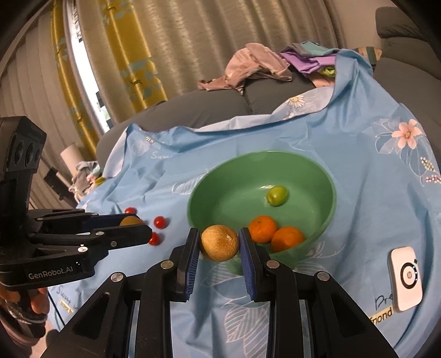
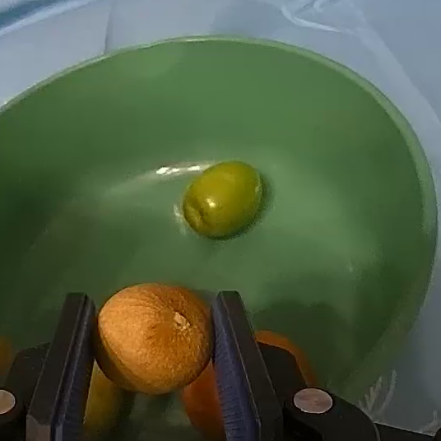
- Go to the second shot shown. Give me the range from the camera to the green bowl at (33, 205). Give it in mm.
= 260
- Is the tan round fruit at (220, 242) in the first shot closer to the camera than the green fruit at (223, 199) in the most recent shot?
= Yep
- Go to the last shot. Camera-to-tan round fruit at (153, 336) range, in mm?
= 105
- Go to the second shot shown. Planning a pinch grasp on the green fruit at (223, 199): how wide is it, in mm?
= 41
